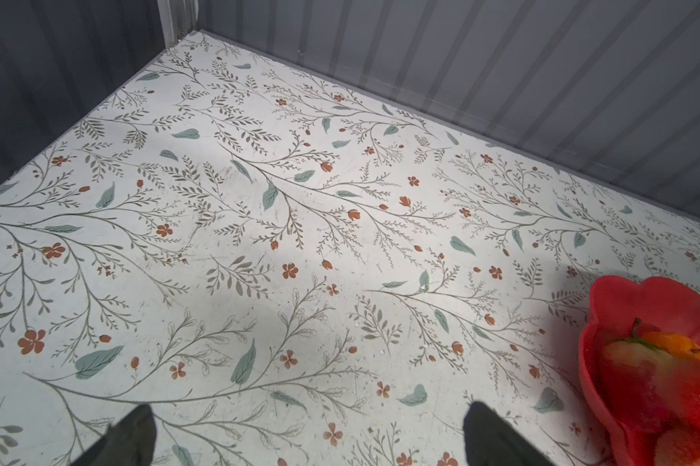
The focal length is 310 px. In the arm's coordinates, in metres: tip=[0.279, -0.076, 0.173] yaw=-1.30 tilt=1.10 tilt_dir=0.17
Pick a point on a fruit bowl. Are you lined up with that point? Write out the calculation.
Fruit bowl: pixel (659, 301)
Where the gripper would land if lowered straight down: (264, 457)
Error right in the picture ≈ 0.395 m
Error up in the picture ≈ 0.124 m
Picture right, in the arm's axes = (cos(yaw), sin(yaw)) = (cos(-1.30), sin(-1.30)) = (0.267, -0.964)
Picture up, in the arm's axes = (-sin(yaw), cos(yaw)) = (0.964, 0.267)
Move = error right · picture right + error up · picture up = 0.395 · (0.267, -0.964) + 0.124 · (0.964, 0.267) = (0.225, -0.348) m
New position = tip + move = (0.279, -0.076) + (0.225, -0.348) = (0.504, -0.424) m
Distance to move = √(0.225² + (-0.348)²) = 0.414 m
Lined up (within 0.02 m)? 0.414 ≥ 0.02, so no
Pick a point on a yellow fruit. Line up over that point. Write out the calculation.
Yellow fruit: pixel (674, 343)
Where the gripper would land if lowered straight down: (264, 457)
Error right in the picture ≈ 0.378 m
Error up in the picture ≈ 0.082 m
Picture right, in the arm's axes = (cos(yaw), sin(yaw)) = (cos(-1.30), sin(-1.30)) = (0.267, -0.964)
Picture up, in the arm's axes = (-sin(yaw), cos(yaw)) = (0.964, 0.267)
Move = error right · picture right + error up · picture up = 0.378 · (0.267, -0.964) + 0.082 · (0.964, 0.267) = (0.180, -0.342) m
New position = tip + move = (0.279, -0.076) + (0.180, -0.342) = (0.459, -0.418) m
Distance to move = √(0.180² + (-0.342)²) = 0.386 m
Lined up before the move (within 0.02 m)? 0.386 ≥ 0.02, so no
